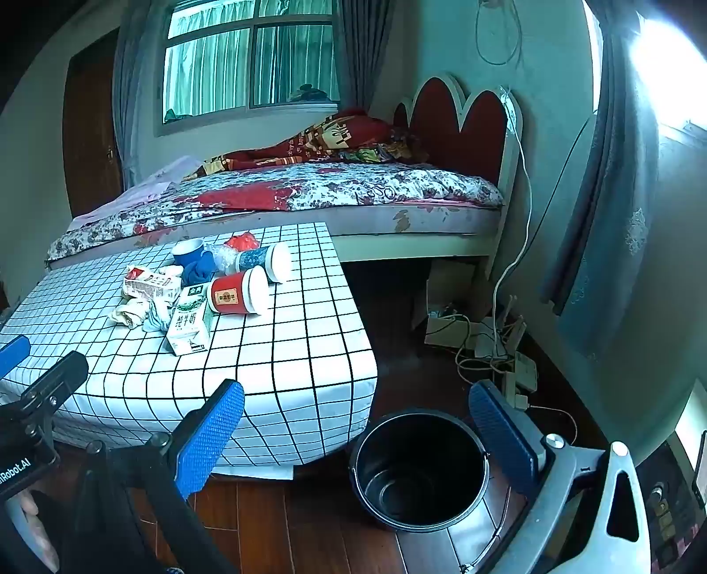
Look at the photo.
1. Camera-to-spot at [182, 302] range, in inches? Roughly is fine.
14 inches.
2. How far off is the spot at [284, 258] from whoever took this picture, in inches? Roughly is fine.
18 inches.
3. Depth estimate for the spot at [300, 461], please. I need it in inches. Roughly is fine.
18 inches.
